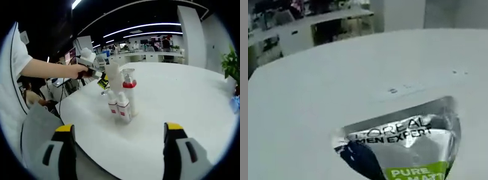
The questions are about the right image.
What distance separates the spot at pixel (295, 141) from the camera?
around 30.5 cm
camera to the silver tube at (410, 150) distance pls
around 9.0 cm
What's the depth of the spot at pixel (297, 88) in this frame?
around 48.6 cm
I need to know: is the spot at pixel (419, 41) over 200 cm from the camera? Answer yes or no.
no
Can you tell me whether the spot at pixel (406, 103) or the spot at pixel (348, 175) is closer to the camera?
the spot at pixel (348, 175)
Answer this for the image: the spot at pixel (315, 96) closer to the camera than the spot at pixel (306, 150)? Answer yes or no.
no
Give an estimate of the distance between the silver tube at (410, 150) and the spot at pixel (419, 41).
around 73.3 cm
